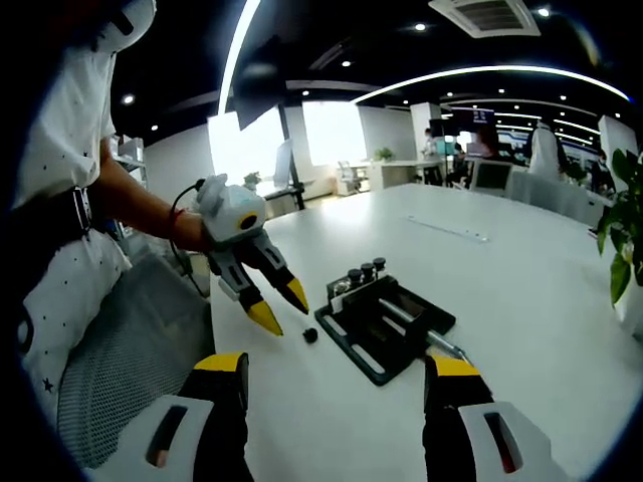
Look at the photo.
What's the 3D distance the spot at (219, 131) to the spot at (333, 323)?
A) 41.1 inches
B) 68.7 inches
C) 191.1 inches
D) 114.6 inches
C
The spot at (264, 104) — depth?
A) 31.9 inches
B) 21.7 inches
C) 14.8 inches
A
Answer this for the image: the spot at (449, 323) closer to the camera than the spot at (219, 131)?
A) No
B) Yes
B
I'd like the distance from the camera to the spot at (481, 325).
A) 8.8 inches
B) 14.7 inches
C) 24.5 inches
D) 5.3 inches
A
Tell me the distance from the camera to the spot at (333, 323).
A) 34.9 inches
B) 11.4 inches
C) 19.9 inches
B
